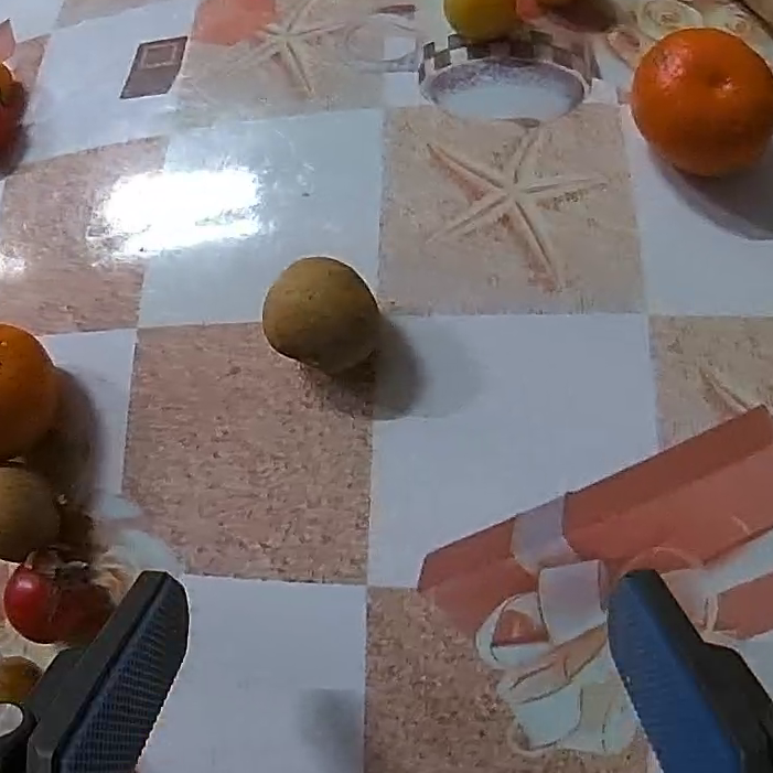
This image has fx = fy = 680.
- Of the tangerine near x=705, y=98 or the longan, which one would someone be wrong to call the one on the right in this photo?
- The longan.
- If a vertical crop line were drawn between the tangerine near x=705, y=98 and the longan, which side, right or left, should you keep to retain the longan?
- Left.
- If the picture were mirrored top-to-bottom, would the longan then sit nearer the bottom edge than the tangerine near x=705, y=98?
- No.
